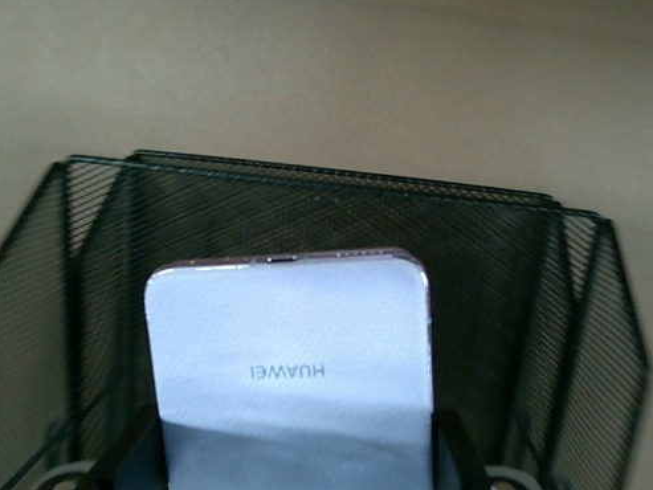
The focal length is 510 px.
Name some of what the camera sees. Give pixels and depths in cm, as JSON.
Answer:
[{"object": "pale lavender phone", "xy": [290, 397], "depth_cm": 13.7}]

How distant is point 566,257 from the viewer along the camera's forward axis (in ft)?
0.847

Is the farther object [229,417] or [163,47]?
[163,47]

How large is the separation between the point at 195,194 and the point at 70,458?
14.9 cm

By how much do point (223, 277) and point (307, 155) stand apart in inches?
6.53

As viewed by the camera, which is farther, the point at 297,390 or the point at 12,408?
the point at 12,408

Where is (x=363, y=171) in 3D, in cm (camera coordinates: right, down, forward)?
(2.1, -4.1, 28.7)

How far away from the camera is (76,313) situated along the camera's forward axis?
24.3 centimetres

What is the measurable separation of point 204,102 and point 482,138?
0.156m

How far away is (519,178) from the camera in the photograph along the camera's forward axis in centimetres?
28.4

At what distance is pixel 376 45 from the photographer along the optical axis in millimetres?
274

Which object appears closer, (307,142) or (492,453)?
(307,142)

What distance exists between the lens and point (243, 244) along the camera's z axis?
0.298m

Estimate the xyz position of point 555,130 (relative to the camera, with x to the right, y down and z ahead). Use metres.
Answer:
(0.126, -0.063, 0.278)

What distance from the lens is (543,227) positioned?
28.6 cm

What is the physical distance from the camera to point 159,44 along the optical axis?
0.921 feet

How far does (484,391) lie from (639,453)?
0.108 meters

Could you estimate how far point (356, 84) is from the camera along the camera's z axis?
0.279 m
